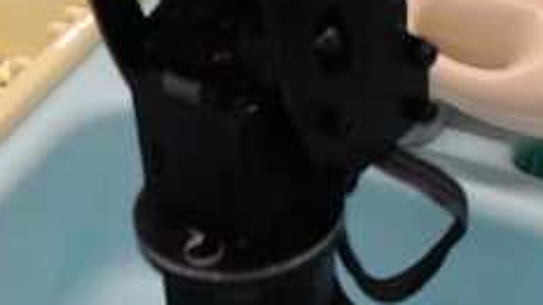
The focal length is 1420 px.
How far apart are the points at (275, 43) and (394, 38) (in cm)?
3.3
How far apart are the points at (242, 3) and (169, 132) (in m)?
0.04
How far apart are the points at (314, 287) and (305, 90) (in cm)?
4.9
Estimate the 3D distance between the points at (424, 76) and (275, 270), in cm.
4.5
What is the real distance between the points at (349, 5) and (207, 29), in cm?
3.1
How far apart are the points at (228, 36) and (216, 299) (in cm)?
5.0
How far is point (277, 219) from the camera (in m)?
0.25
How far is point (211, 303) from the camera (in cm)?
27.1
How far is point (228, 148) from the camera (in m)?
0.24
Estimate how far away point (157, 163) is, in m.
0.26
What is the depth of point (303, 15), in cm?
22.0
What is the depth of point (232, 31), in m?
0.25
